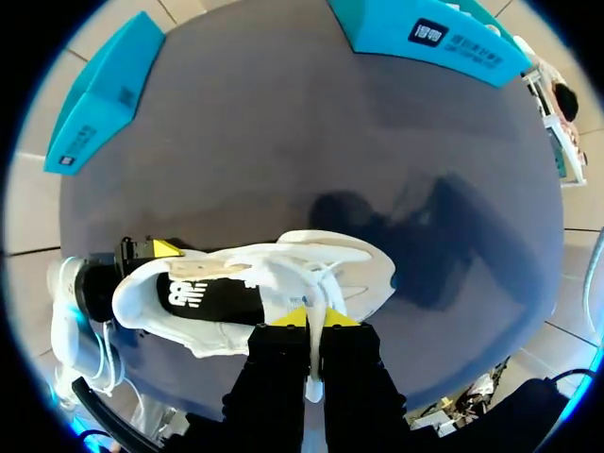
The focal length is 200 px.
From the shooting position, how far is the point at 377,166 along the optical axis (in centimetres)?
21.6

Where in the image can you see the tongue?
(315, 308)

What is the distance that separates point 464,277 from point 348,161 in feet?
0.759

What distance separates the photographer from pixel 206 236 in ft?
0.720

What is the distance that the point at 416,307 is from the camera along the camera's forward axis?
0.736 ft

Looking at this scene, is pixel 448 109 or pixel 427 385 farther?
pixel 427 385

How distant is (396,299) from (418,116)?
9.71 inches

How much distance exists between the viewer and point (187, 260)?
0.515 ft

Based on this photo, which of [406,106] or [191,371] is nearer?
[406,106]

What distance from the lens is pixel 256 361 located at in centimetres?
6.6

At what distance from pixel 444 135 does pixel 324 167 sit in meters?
0.184

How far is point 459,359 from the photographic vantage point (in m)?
0.229

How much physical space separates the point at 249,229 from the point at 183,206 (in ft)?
0.334

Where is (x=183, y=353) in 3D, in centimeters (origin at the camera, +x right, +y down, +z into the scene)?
(-21.7, 20.0, 22.9)

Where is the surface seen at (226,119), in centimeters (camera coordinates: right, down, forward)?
(-11.7, -14.8, 21.2)

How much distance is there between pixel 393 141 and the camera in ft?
0.702

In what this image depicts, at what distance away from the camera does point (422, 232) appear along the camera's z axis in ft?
0.721
